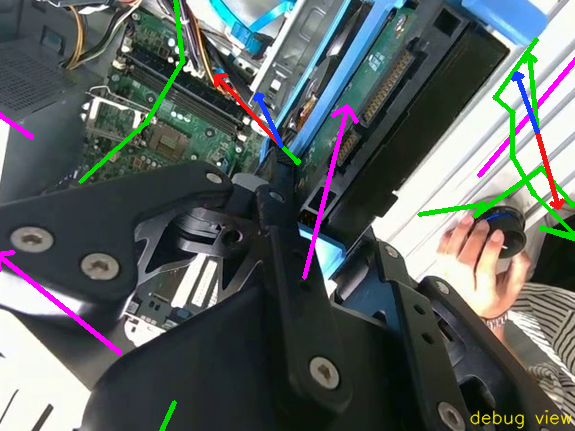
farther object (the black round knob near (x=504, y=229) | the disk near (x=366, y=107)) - the black round knob
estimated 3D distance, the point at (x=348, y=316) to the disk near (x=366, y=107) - 6.0 centimetres
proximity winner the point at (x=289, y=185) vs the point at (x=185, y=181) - the point at (x=185, y=181)
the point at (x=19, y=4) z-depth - 38.6 centimetres
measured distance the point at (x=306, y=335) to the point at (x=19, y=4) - 49.0 centimetres
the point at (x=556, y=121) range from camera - 41.1 centimetres
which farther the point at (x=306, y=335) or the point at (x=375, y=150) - the point at (x=375, y=150)
